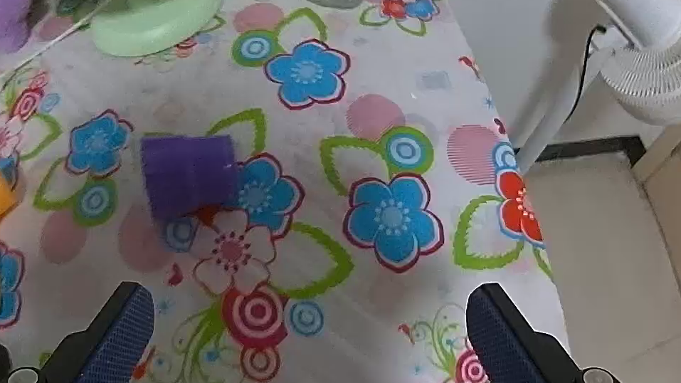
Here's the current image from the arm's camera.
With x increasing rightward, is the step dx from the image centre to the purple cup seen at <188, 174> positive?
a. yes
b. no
b
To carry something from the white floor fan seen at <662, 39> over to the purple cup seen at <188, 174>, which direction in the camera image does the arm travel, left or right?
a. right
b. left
b
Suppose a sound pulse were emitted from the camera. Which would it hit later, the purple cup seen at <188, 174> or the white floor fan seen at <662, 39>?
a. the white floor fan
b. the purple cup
a
